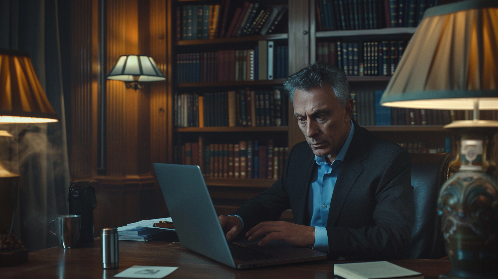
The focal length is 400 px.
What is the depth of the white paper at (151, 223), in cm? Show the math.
Edges: (127, 225), (172, 221)
True size parallel to the image plane ~ 15.8 cm
Apparent size = sqrt((172 - 127)**2 + (225 - 221)**2) = 45 px
Distance from the camera = focal length * true size / apparent size = 400 * 15.8 / 45 = 140.4 cm
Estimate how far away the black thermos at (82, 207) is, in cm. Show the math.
Edges: (80, 181), (87, 242)
True size parallel to the image plane ~ 18.7 cm
Apparent size = sqrt((87 - 80)**2 + (242 - 181)**2) = 61 px
Distance from the camera = focal length * true size / apparent size = 400 * 18.7 / 61 = 122.6 cm
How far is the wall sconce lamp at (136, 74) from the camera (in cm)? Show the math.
Edges: (106, 77), (165, 77)
True size parallel to the image plane ~ 37.1 cm
Apparent size = 165 - 106 = 59 px
Distance from the camera = focal length * true size / apparent size = 400 * 37.1 / 59 = 251.5 cm
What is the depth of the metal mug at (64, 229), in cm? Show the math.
Edges: (64, 214), (64, 248)
True size parallel to the image plane ~ 9.6 cm
Apparent size = 248 - 214 = 34 px
Distance from the camera = focal length * true size / apparent size = 400 * 9.6 / 34 = 112.9 cm
